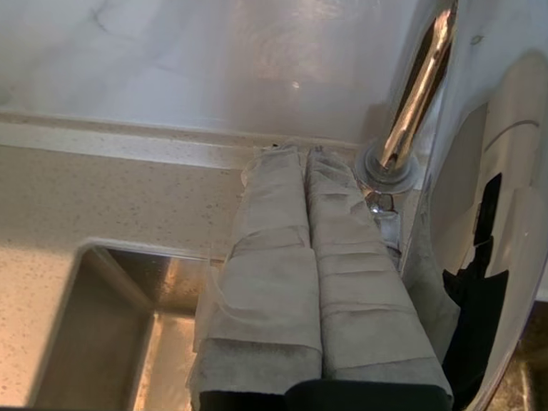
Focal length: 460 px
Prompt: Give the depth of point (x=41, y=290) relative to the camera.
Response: 39.6 centimeters.

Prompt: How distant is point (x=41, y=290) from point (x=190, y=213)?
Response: 14.7 centimeters.

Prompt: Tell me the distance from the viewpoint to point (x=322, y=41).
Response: 29.6 centimeters.

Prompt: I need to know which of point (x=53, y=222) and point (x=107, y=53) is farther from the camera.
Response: Point (x=53, y=222).

